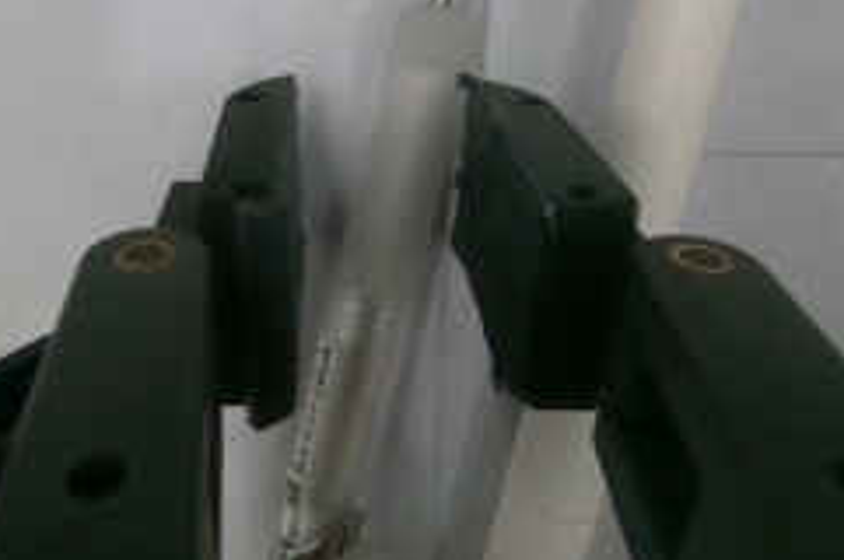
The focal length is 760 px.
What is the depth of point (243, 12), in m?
0.109
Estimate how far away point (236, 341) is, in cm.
7.7
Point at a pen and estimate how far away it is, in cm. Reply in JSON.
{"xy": [393, 229], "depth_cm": 9.6}
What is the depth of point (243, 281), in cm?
7.5
